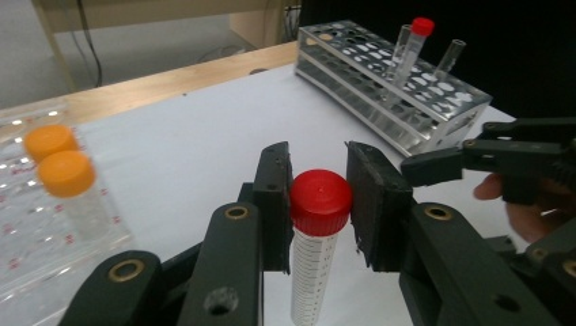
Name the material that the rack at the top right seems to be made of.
Shiny metal
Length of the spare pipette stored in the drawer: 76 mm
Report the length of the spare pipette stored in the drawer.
The spare pipette stored in the drawer is 76 mm long.
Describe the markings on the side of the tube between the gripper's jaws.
It has a column of short printed graduation lines running down its side.
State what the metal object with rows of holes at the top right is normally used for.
It is normally used for holding test tubes upright.
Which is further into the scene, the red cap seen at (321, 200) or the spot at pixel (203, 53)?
The spot at pixel (203, 53).
